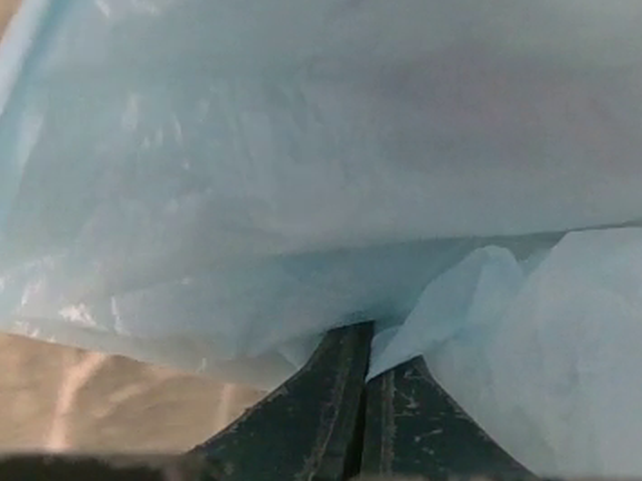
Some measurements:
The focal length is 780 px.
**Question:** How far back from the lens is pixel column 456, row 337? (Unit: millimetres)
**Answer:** 149

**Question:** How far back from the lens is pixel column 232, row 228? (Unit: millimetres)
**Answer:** 133

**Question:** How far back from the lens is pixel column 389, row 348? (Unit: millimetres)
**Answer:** 119

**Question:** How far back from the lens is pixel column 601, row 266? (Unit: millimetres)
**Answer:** 154

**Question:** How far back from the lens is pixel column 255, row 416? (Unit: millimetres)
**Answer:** 93

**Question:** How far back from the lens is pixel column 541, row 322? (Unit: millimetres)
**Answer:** 154

